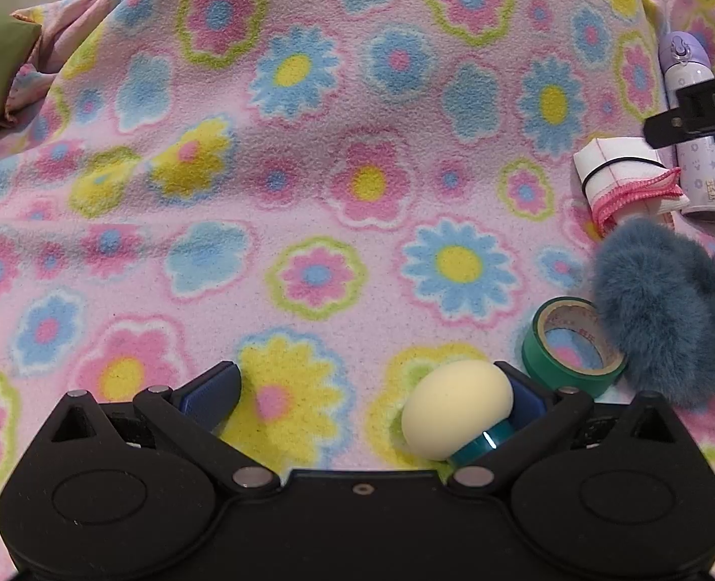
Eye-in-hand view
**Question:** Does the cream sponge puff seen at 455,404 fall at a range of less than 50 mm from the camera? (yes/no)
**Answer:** no

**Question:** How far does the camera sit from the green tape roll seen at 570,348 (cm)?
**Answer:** 15.5 cm

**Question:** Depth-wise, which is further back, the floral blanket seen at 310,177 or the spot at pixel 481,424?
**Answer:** the floral blanket seen at 310,177

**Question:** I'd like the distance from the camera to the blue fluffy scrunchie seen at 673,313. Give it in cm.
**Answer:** 11.6 cm

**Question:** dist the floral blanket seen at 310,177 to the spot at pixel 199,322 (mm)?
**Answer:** 117 mm

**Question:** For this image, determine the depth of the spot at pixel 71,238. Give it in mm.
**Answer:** 173 mm

